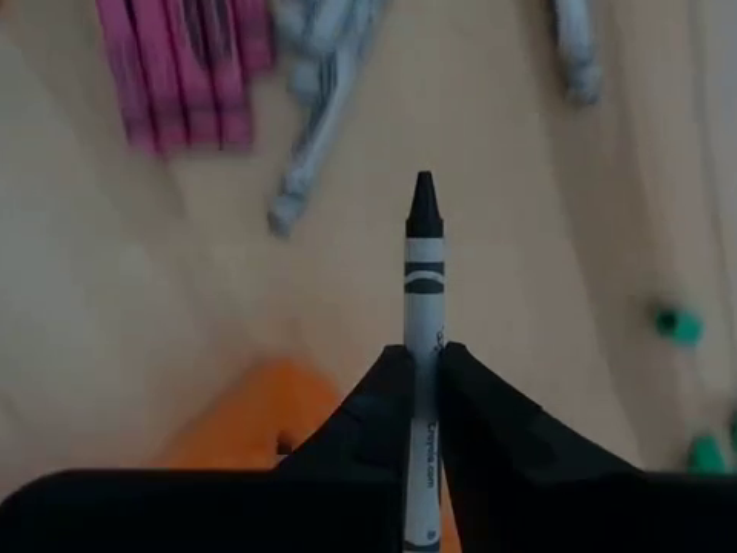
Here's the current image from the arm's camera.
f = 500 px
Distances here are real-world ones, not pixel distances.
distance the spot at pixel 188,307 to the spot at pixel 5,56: 86 mm
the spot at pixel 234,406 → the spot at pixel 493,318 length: 95 mm
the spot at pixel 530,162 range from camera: 158 mm
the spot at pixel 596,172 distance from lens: 161 mm
